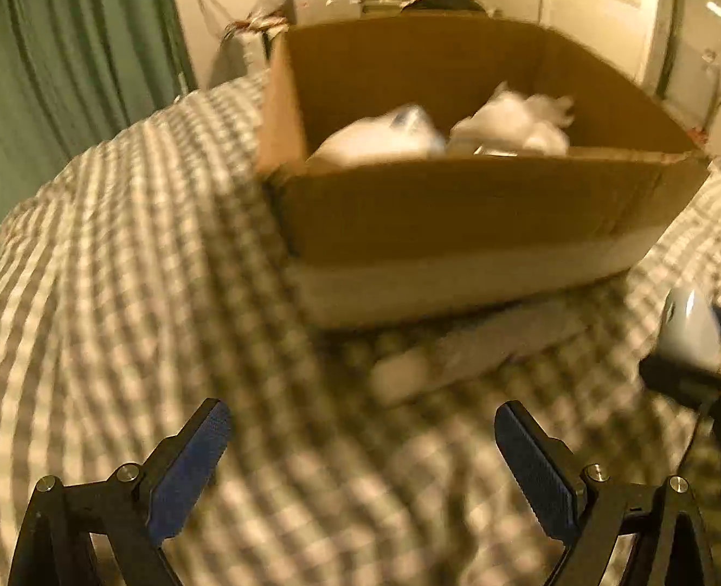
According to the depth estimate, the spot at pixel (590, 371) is 14.7 cm from the camera.
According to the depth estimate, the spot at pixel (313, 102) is 22.0 cm from the camera.
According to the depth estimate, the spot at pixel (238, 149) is 25.2 cm from the camera.
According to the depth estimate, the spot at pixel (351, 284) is 12.2 cm from the camera.
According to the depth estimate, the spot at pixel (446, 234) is 10.7 cm from the camera.
